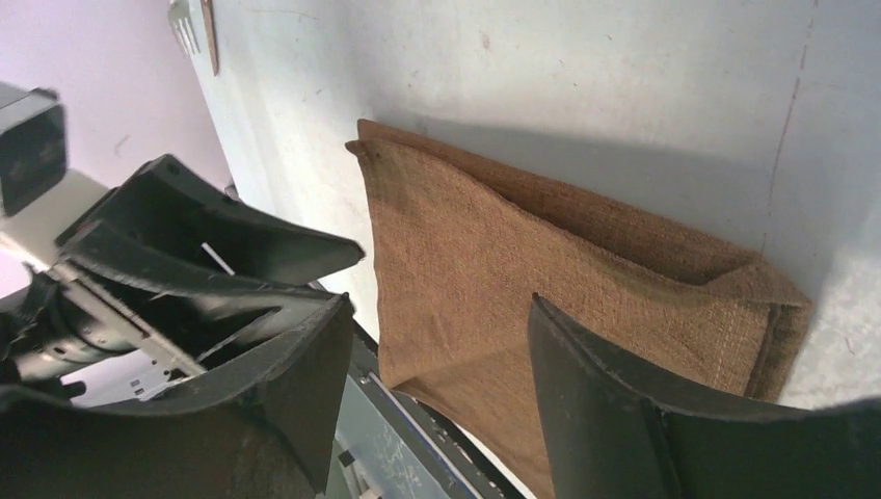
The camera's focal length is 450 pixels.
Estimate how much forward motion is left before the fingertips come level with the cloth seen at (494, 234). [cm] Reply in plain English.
Only counting the approach direction, the cloth is forward of the fingertip plane by 6.0 cm.
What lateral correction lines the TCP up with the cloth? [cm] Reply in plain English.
The TCP must translate sideways to align with the cloth, by 2.6 cm to the right.
